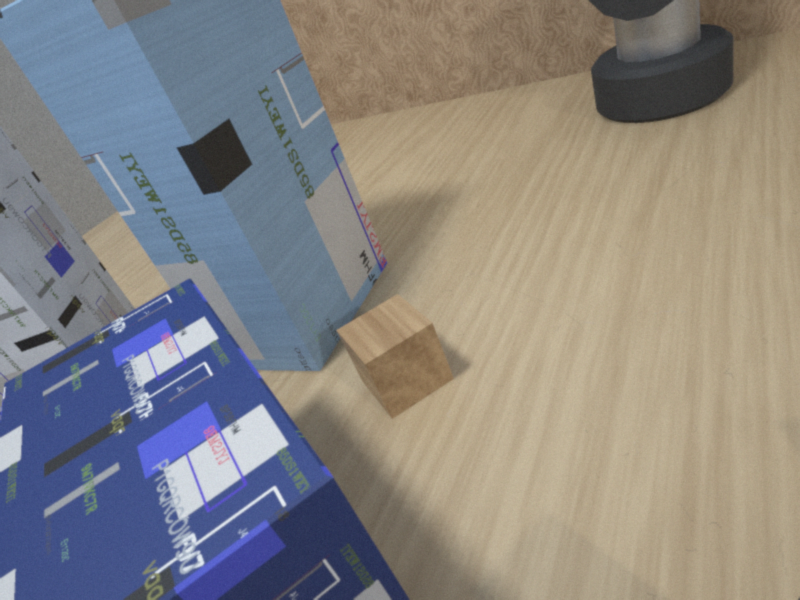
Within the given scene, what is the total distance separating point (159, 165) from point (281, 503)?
16.1cm

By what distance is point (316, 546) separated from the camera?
10.7 cm

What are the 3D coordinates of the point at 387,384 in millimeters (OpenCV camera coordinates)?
(-5, 33, 217)

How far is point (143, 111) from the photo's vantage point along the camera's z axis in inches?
7.96

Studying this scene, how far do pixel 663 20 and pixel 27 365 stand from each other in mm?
395

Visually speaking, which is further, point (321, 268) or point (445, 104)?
point (445, 104)

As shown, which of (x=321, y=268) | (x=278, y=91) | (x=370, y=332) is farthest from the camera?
(x=321, y=268)

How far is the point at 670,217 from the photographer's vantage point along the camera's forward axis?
0.272 m

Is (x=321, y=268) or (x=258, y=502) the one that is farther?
(x=321, y=268)

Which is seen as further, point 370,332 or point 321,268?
point 321,268

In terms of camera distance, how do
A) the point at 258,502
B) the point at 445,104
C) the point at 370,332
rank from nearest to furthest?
1. the point at 258,502
2. the point at 370,332
3. the point at 445,104

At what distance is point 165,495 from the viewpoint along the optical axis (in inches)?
4.47

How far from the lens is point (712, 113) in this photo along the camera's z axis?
0.345 meters

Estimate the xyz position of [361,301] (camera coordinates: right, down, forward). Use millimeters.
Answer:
(-21, 1, 300)

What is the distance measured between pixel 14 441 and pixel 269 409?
79 mm

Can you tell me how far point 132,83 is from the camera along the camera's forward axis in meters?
0.196

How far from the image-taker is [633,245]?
0.867 feet

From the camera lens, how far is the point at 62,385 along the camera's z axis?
0.166 meters

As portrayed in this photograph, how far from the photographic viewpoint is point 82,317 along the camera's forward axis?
0.278 metres

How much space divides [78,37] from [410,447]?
185 mm

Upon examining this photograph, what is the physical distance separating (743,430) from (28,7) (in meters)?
0.270

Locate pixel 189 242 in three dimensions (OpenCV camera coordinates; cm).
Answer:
(-8.9, -2.4, 23.9)
